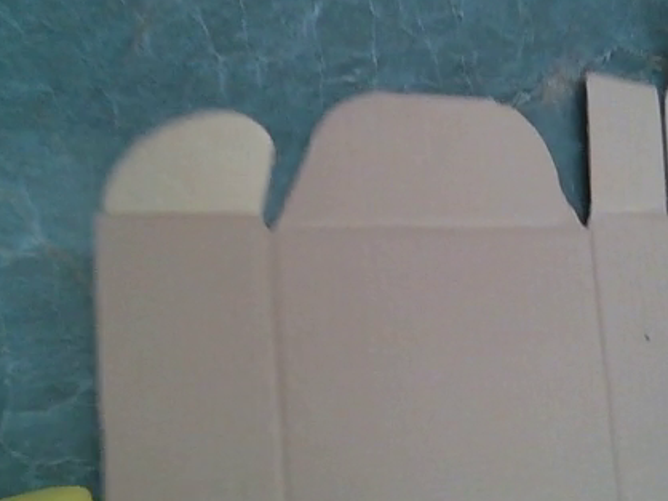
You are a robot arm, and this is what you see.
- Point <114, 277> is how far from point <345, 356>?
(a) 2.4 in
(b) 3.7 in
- (a)
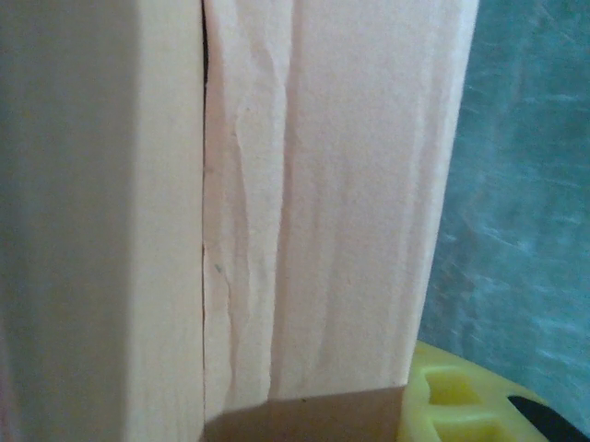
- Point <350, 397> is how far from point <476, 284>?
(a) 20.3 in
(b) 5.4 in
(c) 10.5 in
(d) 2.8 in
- (b)
